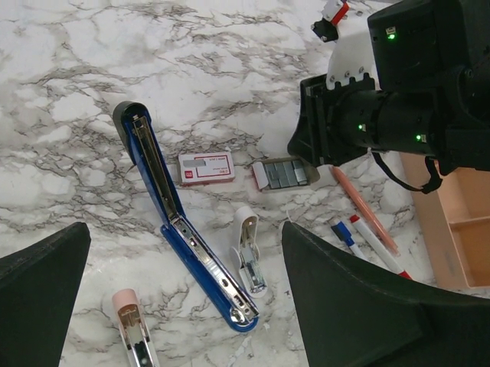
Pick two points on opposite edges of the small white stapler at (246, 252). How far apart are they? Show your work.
Actual size ≈ 3.4 cm
Edge pixels: (230, 254), (258, 251)
Size in pixels = √((258 - 230)² + (254 - 251)²) = 28 px
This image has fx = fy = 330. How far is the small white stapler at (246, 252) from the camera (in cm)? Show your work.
Distance from the camera = focal length × actual size / size in pixels = 330 × 3.4 / 28 = 40.1 cm
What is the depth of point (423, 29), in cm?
23.2
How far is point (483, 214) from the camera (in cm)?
43.7
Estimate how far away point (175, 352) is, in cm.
35.1
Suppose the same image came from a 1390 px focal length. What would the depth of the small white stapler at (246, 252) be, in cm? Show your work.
Distance from the camera = focal length × actual size / size in pixels = 1390 × 3.4 / 28 = 168.8 cm
